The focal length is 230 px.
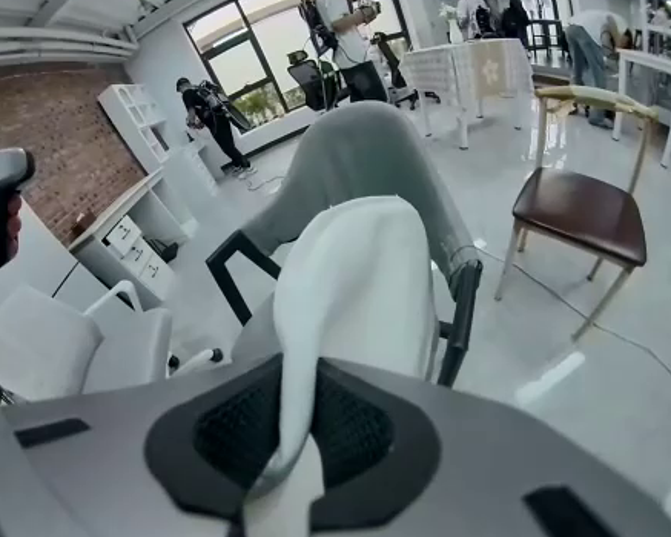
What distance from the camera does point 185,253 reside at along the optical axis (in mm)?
1894

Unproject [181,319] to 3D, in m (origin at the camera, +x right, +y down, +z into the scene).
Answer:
(-0.988, 0.356, 1.314)

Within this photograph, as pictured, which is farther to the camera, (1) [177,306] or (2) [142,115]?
(2) [142,115]

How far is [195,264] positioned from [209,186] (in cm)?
153.8

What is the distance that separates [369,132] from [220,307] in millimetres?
1278

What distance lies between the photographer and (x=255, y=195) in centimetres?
221.9

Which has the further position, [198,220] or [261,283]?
[198,220]

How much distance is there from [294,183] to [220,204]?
232.8 cm

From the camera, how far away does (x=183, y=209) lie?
6.840 ft

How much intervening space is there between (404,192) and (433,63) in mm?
1665

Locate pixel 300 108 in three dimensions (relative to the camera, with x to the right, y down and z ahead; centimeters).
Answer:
(-52.9, -265.5, 329.7)

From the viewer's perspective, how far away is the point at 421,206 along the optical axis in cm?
35.8

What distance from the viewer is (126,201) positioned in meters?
1.293

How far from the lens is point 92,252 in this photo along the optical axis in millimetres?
1045

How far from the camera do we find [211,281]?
149.1 cm

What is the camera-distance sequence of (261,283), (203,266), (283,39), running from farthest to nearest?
(283,39), (203,266), (261,283)

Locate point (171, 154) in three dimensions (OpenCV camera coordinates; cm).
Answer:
(-202.7, -141.7, 225.6)

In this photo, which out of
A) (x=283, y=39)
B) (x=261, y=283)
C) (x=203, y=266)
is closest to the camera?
(x=261, y=283)

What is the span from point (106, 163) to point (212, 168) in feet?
5.592

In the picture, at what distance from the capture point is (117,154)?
177.2 cm

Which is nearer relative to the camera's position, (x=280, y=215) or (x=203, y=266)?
(x=280, y=215)

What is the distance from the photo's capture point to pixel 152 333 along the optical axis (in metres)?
0.701

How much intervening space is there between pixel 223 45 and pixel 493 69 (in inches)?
144.74
